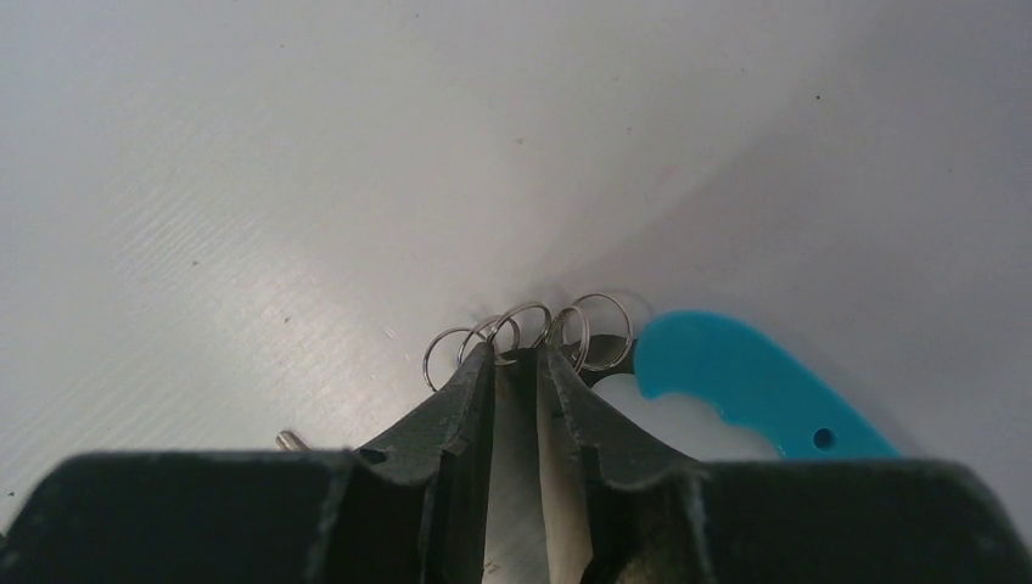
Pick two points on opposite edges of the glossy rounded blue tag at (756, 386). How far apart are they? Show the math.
True size ≈ 7.8 cm
Endpoints: (640, 335), (891, 445)
Apparent size = √((891 − 640)² + (445 − 335)²) = 274 px
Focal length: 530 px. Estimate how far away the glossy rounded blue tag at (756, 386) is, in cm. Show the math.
Depth = focal length × true size / apparent size = 530 × 7.8 / 274 = 15.1 cm
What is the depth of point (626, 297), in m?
0.160
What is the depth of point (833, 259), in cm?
15.3
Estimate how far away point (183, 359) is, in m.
0.176
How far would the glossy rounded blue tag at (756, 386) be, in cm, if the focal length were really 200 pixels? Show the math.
Depth = focal length × true size / apparent size = 200 × 7.8 / 274 = 5.7 cm
